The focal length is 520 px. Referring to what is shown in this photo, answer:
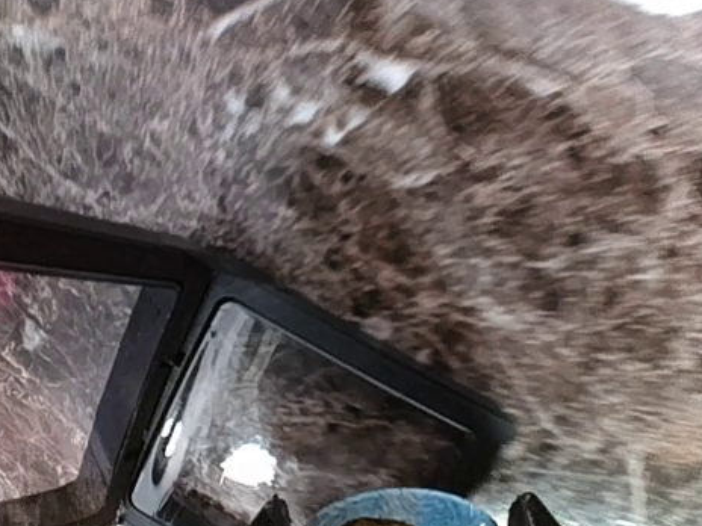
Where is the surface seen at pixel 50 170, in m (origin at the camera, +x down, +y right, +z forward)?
(-0.021, -0.072, 0.109)

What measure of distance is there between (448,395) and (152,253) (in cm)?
6.5

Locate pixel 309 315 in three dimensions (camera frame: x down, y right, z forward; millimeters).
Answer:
(10, -8, 103)

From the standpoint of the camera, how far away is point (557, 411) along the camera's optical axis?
10.6cm

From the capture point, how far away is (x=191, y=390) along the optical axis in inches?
4.33

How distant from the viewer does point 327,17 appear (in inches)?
3.99

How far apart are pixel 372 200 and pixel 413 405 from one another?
0.044m

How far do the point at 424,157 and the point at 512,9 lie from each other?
39 mm

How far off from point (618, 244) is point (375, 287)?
0.053m

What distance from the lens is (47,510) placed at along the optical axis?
8.6cm

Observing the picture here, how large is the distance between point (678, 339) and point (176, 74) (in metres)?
0.128

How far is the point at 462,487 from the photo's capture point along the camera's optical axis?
0.108 metres

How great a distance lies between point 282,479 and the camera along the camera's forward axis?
4.33 inches

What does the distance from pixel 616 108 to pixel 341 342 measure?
7.7 cm

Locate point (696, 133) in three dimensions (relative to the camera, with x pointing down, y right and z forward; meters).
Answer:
(-0.029, 0.079, 0.097)

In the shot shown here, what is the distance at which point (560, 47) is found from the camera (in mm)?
98

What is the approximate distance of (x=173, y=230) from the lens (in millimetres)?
108

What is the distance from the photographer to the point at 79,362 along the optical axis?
0.369ft
